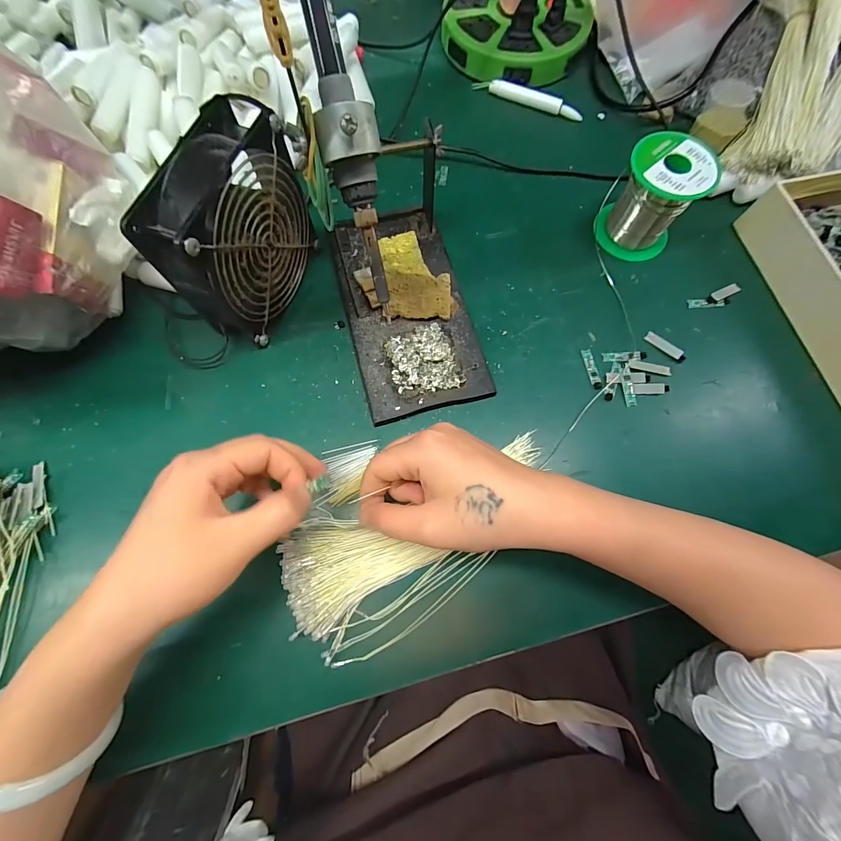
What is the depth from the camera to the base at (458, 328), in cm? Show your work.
Edges: (386, 215), (436, 408)
True size parallel to the image plane ≈ 16.8 cm
Apparent size = sqrt((436 - 386)^2 + (408 - 215)^2) = 199 px
Focal length ≈ 370 px
Depth = focal length * true size / apparent size = 370 * 16.8 / 199 = 31.2 cm
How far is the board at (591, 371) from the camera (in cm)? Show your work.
Edges: (584, 349), (598, 389)
True size parallel to the image plane ≈ 3.5 cm
Apparent size = sqrt((598 - 584)^2 + (389 - 349)^2) = 42 px
Depth = focal length * true size / apparent size = 370 * 3.5 / 42 = 30.8 cm
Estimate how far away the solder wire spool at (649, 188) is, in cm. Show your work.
Edges: (698, 139), (604, 251)
True size parallel to the image plane ≈ 12.7 cm
Apparent size = sqrt((698 - 604)^2 + (251 - 139)^2) = 146 px
Depth = focal length * true size / apparent size = 370 * 12.7 / 146 = 32.2 cm
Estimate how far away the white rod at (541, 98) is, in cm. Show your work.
Edges: (488, 84), (581, 115)
True size parallel to the image plane ≈ 10.5 cm
Apparent size = sqrt((581 - 488)^2 + (115 - 84)^2) = 98 px
Depth = focal length * true size / apparent size = 370 * 10.5 / 98 = 39.6 cm
